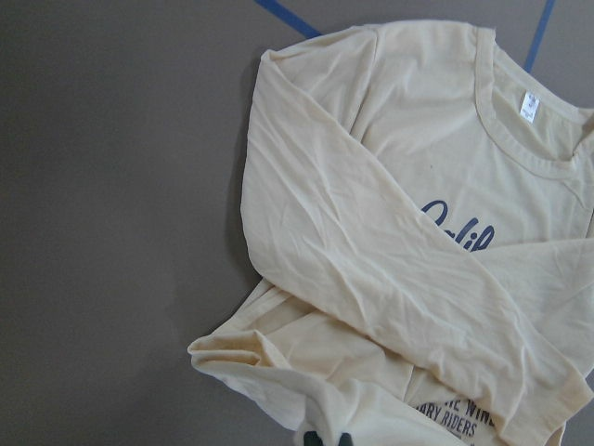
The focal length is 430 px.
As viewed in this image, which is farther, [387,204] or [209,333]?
[387,204]

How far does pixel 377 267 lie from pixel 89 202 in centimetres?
21.9

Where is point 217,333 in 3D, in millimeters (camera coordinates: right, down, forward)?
(-58, 78, 312)

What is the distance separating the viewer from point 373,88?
360 mm

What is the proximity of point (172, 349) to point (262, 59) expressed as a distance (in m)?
0.22

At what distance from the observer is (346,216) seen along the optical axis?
13.40 inches

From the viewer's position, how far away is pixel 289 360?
323 millimetres

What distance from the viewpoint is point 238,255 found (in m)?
0.32

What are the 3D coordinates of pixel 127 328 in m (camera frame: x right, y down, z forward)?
(-0.115, 0.070, 0.293)

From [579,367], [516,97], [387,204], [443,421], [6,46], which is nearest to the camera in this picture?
[6,46]

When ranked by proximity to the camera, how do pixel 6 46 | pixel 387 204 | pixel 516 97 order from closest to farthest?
pixel 6 46 → pixel 387 204 → pixel 516 97

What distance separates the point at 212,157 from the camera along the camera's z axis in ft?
1.03

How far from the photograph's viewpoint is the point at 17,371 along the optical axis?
0.885 ft

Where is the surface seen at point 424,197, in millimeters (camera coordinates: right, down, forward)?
(108, -24, 367)

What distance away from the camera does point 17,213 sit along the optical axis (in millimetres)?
270

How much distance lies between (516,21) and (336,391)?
409 millimetres

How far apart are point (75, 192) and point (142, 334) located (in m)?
0.10

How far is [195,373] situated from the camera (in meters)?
0.31

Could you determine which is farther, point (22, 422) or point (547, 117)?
point (547, 117)

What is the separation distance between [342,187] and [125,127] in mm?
163

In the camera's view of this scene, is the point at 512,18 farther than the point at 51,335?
Yes

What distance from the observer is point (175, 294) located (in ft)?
1.00

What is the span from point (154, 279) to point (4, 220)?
9.8 centimetres
